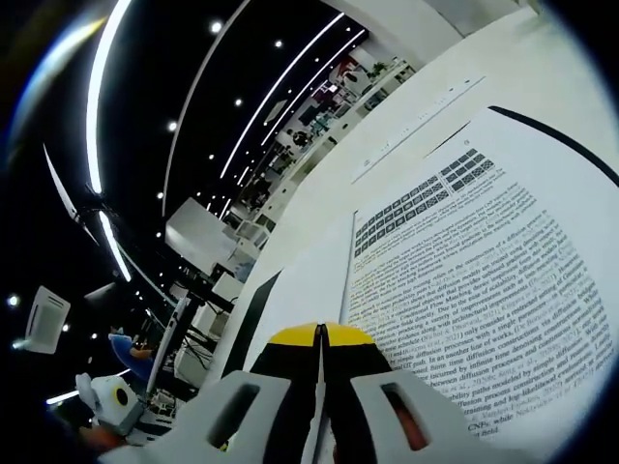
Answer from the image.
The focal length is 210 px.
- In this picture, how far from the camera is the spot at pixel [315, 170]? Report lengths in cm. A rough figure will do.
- Approx. 88 centimeters
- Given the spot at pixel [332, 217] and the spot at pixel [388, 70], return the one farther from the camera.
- The spot at pixel [388, 70]
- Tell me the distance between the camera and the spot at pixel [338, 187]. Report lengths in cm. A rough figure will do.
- Approx. 40 centimeters
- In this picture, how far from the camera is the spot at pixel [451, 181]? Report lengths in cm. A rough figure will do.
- Approx. 12 centimeters
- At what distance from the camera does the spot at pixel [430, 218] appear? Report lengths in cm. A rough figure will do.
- Approx. 12 centimeters
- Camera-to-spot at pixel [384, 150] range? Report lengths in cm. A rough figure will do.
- Approx. 30 centimeters
